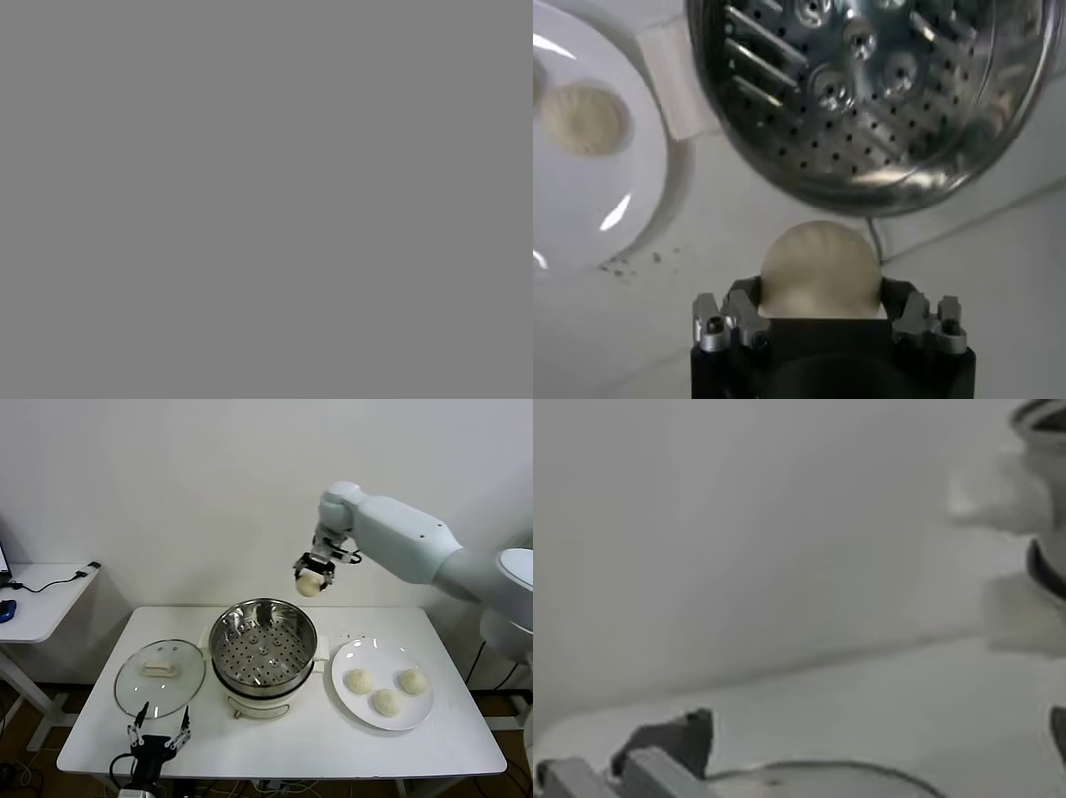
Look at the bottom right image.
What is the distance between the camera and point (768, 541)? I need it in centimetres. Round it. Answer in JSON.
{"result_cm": 73}

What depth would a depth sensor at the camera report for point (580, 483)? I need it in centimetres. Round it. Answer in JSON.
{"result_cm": 73}

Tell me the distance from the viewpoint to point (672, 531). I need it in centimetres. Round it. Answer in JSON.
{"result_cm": 74}

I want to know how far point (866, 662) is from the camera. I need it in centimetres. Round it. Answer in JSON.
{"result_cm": 74}

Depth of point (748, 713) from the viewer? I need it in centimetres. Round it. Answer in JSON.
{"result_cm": 70}

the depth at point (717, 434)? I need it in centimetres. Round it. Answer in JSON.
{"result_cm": 70}

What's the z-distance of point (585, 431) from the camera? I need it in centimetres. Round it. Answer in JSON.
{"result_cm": 71}

